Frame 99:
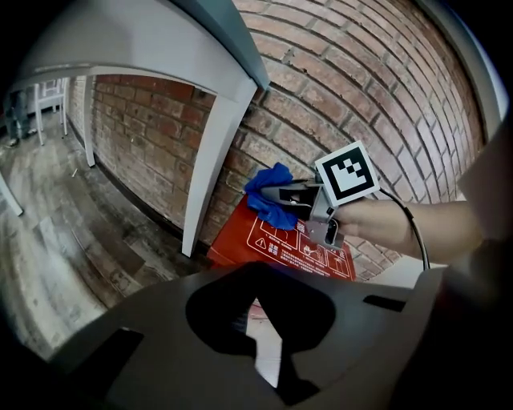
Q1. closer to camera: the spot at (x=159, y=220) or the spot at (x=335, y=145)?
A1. The spot at (x=335, y=145).

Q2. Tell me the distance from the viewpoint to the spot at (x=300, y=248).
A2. 22.0cm.

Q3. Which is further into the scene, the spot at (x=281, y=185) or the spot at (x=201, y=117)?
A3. The spot at (x=201, y=117).

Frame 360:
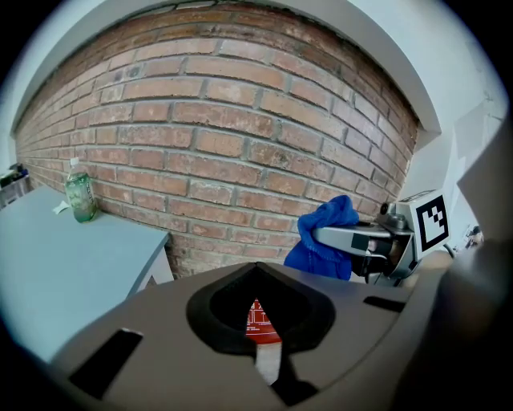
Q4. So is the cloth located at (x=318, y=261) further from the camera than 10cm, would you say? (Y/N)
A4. Y.

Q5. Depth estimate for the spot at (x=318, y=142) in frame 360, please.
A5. 27.0cm.

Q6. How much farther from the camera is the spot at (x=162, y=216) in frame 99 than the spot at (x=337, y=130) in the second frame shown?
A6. 27.2cm.

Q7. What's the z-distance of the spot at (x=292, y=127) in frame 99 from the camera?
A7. 24.6cm.

